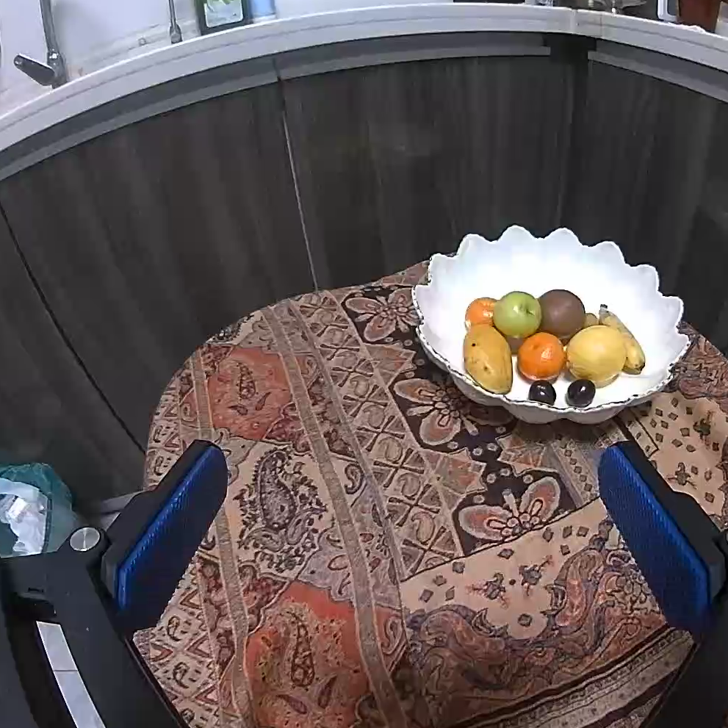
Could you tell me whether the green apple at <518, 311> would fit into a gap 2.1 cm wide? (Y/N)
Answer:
N
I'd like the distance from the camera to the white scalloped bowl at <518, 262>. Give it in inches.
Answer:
approximately 21.2 in
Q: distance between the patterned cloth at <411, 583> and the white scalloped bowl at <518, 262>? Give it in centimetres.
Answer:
approximately 38.1 cm
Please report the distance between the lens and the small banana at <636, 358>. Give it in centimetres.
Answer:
approximately 40.9 cm
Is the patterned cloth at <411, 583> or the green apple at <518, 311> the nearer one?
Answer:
the patterned cloth
